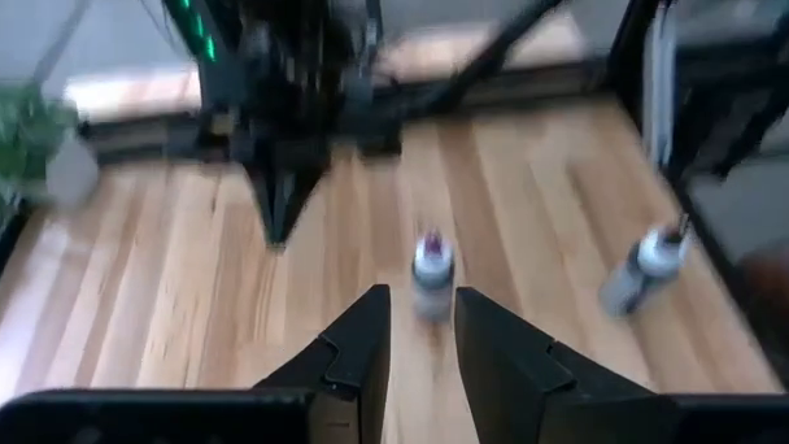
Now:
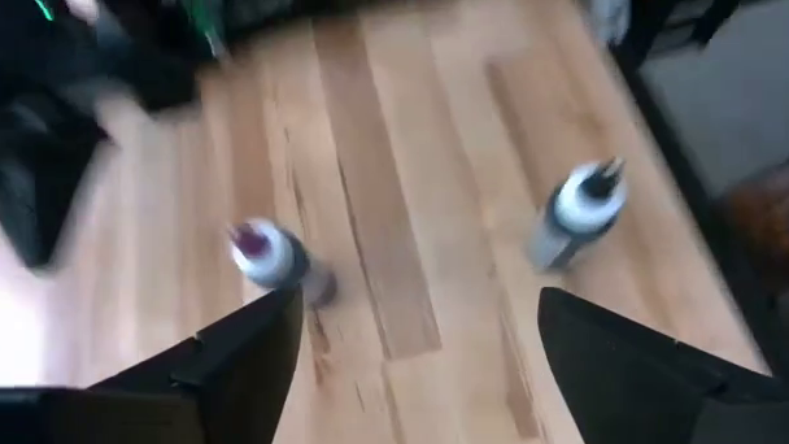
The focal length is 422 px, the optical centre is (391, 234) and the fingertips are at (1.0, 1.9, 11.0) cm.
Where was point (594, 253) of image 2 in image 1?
[654, 307]
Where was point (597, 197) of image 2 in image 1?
[672, 244]
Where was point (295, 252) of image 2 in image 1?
[450, 262]
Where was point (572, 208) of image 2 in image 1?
[652, 255]
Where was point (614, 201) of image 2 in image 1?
[682, 253]
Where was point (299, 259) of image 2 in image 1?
[453, 267]
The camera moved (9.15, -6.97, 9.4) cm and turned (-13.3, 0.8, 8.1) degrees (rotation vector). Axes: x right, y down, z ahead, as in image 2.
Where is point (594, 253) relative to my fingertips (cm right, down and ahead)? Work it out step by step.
Match in image 1: (654, 307)
Lens distortion: small
Corrected for the turn = (654, 307) rotated by (13.3, -0.8, -8.1) degrees = (646, 172)
Shift in y = 172 - 253 = -81 px
Pixels from centre = 172 - 234 = -62 px
Depth = (focal length * move down - pixels from centre * move ahead) / shift = (422 * (-6.97) - (-62) * 9.4) / (-81) = (-2941.34 - (-582.8)) / (-81) = -2358.54 / (-81) = 29.1 cm
Right of the camera ~ 14.2 cm
Down from the camera ~ 1.3 cm
Offset = (right, down, depth) - fingertips = (14.2, 1.3, 29.1) - (1.0, 1.9, 11.0) = (13.2, -0.6, 18.1) cm
Between the fingers? no
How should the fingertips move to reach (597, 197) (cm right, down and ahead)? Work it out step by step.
Match in image 1: (672, 244)
Lens distortion: small
Corrected for the turn = (672, 244) rotated by (13.3, -0.8, -8.1) degrees = (664, 105)
Shift in y = 105 - 197 = -92 px
Pixels from centre = 105 - 234 = -129 px
Depth = (focal length * move down - pixels from centre * move ahead) / shift = (422 * (-6.97) - (-129) * 9.4) / (-92) = (-2941.34 - (-1212.6)) / (-92) = -1728.74 / (-92) = 18.8 cm
Right of the camera = (x - centre x) * depth / focal length = (597 - 391) * 18.8 / 422 = 9.2 cm
Down from the camera = (y - centre y) * depth / focal length = (197 - 234) * 18.8 / 422 = -1.6 cm
Offset = (right, down, depth) - fingertips = (9.2, -1.6, 18.8) - (1.0, 1.9, 11.0) = (8.2, -3.5, 7.8) cm
Between the fingers? no
